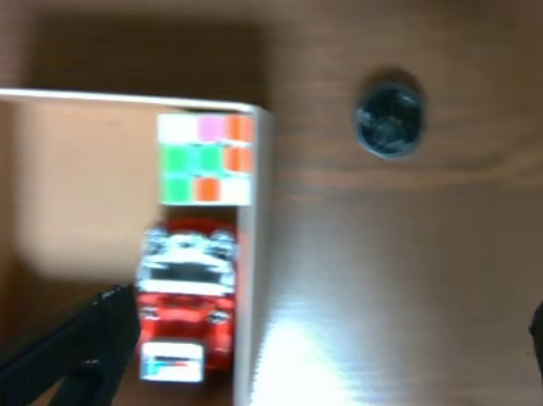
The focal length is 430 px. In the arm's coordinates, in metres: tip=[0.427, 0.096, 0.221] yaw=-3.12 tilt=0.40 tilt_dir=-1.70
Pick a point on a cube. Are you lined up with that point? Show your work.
Cube: pixel (205, 156)
Going straight down, the gripper lands at: (313, 201)
Offset right in the picture: about -0.066 m
Offset up in the picture: about 0.035 m
Picture right, in the arm's axes = (cos(yaw), sin(yaw)) = (cos(-3.12), sin(-3.12)) = (-1.000, -0.022)
Picture up, in the arm's axes = (-sin(yaw), cos(yaw)) = (0.022, -1.000)
Move = offset right * picture right + offset up * picture up = -0.066 * (-1.000, -0.022) + 0.035 * (0.022, -1.000) = (0.067, -0.034) m
New position = tip + move = (0.427, 0.096) + (0.067, -0.034) = (0.494, 0.062) m
Distance to move = sqrt(0.067^2 + (-0.034)^2) = 0.075 m
Lined up (within 0.02 m)? 0.075 >= 0.02, so no
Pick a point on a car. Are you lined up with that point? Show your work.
Car: pixel (187, 300)
Going straight down, the gripper lands at: (313, 201)
Offset right in the picture: about -0.078 m
Offset up in the picture: about -0.053 m
Picture right, in the arm's axes = (cos(yaw), sin(yaw)) = (cos(-3.12), sin(-3.12)) = (-1.000, -0.022)
Picture up, in the arm's axes = (-sin(yaw), cos(yaw)) = (0.022, -1.000)
Move = offset right * picture right + offset up * picture up = -0.078 * (-1.000, -0.022) + (-0.053) * (0.022, -1.000) = (0.077, 0.055) m
New position = tip + move = (0.427, 0.096) + (0.077, 0.055) = (0.504, 0.151) m
Distance to move = sqrt(0.077^2 + 0.055^2) = 0.095 m
Lined up (within 0.02 m)? 0.095 >= 0.02, so no
